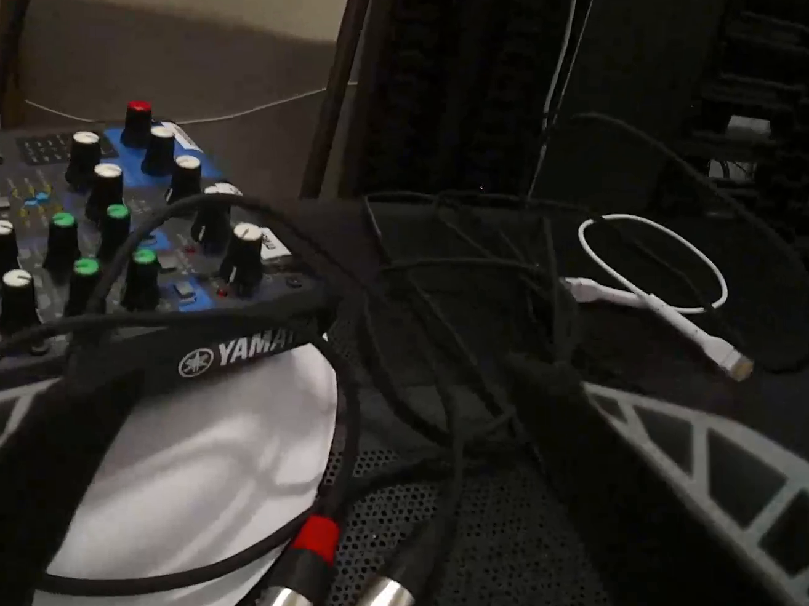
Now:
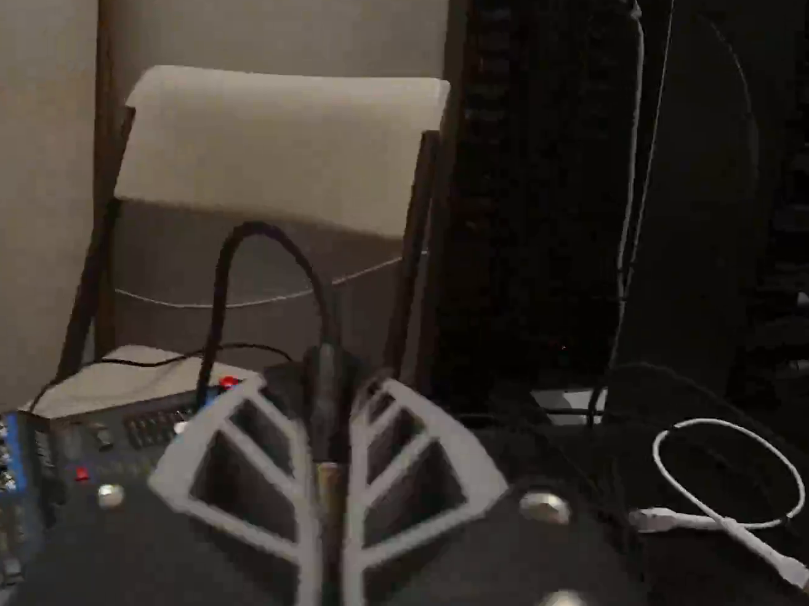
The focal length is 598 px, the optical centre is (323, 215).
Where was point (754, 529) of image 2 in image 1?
[680, 311]
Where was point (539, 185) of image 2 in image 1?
[479, 19]
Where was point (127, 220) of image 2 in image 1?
[37, 15]
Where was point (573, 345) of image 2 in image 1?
[492, 187]
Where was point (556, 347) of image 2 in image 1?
[476, 187]
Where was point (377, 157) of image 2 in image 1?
out of view
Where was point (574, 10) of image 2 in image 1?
out of view
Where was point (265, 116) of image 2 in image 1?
out of view
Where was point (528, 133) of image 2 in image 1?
out of view
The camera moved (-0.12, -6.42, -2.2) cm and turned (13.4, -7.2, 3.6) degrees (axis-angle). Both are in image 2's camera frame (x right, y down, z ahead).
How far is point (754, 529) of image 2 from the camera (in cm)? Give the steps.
In image 1: (680, 311)
Lens distortion: too large to triangulate
Depth ≈ 28.8 cm
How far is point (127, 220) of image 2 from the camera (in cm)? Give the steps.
In image 1: (37, 15)
Lens distortion: too large to triangulate
Depth ≈ 108.2 cm
